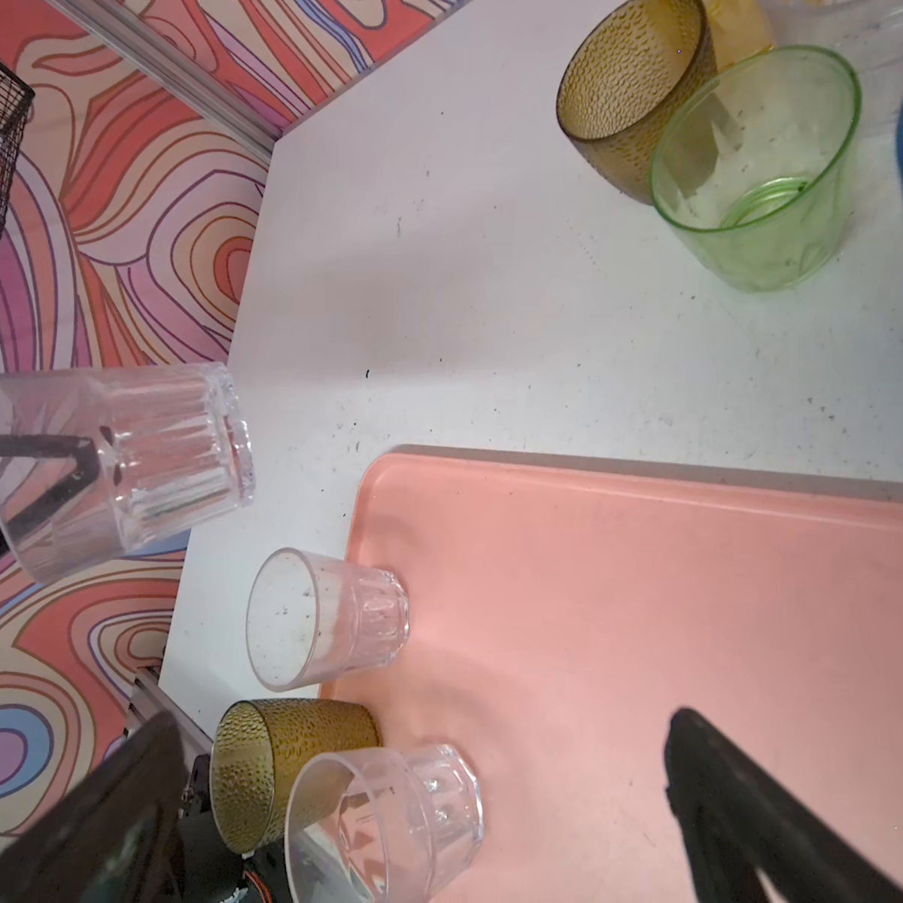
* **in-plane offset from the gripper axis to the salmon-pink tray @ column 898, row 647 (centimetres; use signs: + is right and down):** (19.2, 6.6)
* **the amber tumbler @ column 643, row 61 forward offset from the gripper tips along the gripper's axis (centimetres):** 27.8
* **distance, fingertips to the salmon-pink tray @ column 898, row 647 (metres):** 0.219
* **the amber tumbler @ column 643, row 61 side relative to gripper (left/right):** right
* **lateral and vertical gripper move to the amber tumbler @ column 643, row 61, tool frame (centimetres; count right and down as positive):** (13.0, -14.2)
